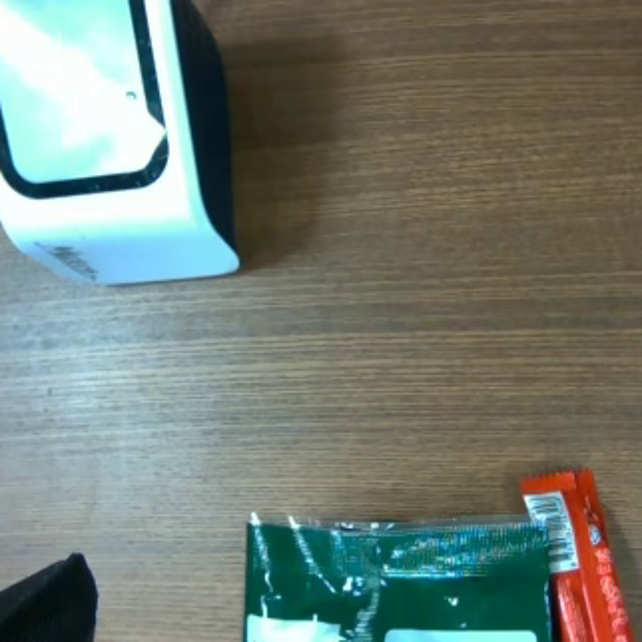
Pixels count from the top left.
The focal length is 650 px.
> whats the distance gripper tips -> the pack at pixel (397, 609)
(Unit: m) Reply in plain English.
Right now, the pack at pixel (397, 609) is 0.179 meters from the gripper tips.
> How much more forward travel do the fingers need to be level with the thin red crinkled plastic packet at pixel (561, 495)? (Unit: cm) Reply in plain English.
In the gripper's forward direction, the gap from the tips to the thin red crinkled plastic packet at pixel (561, 495) measures 15.1 centimeters.
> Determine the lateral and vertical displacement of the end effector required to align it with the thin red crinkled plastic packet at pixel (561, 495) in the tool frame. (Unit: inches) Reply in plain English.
The sideways and vertical offset from the gripper's axis to the thin red crinkled plastic packet at pixel (561, 495) is 2.5 inches right and 3.7 inches down.
